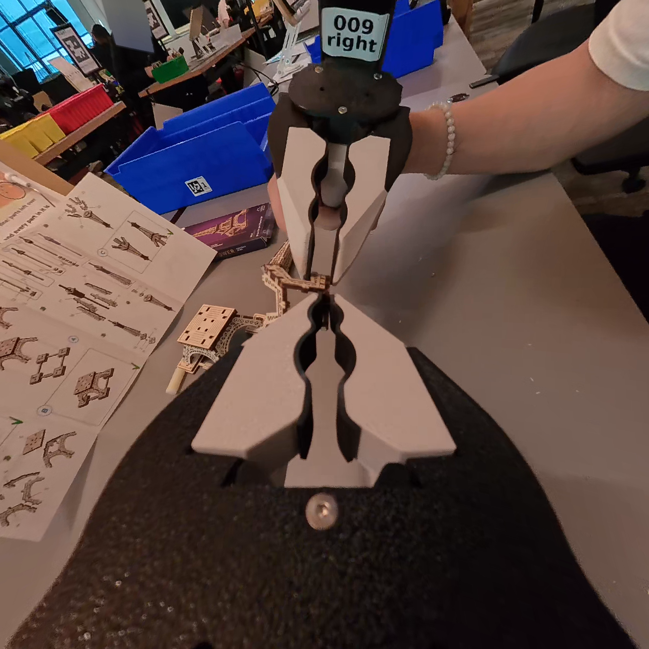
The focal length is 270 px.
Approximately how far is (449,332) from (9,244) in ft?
1.397

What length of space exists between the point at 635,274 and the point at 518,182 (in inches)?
5.76

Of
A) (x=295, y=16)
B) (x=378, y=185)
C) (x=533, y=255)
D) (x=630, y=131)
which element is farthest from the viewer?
(x=295, y=16)

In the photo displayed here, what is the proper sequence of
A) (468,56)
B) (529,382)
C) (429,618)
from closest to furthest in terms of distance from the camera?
1. (429,618)
2. (529,382)
3. (468,56)

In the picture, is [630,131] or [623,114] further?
[630,131]

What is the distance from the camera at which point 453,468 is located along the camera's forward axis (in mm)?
61

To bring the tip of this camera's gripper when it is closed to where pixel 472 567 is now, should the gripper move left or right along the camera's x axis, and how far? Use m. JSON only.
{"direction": "right", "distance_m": 0.024}

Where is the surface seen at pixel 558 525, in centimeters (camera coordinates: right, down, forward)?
(4.5, 3.8, 5.2)

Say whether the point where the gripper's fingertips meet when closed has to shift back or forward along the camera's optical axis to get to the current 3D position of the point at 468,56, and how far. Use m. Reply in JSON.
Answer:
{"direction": "forward", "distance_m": 0.442}

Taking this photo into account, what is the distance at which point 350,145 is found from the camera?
169 mm

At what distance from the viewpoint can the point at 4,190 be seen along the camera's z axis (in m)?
0.298

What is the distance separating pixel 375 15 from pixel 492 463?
9.09 inches

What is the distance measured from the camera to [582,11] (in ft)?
3.465

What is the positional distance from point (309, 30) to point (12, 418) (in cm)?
376.4

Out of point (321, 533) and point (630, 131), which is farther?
point (630, 131)

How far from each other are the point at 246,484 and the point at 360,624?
30 mm

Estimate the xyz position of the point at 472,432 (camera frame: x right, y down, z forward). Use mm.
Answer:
(37, 27, 68)

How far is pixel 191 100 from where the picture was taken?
2864mm

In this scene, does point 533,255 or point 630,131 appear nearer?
point 533,255

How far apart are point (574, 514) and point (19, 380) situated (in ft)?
1.376

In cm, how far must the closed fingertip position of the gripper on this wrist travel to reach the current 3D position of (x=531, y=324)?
17.2

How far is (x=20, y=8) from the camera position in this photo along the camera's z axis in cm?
439.1

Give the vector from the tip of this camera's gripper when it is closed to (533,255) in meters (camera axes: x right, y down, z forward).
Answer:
(0.189, -0.049, 0.094)

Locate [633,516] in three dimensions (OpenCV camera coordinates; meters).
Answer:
(0.158, 0.098, 0.139)

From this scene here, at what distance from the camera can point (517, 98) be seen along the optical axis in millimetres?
264

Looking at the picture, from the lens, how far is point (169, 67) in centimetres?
250.4

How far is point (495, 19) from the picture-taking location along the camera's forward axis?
3.045 metres
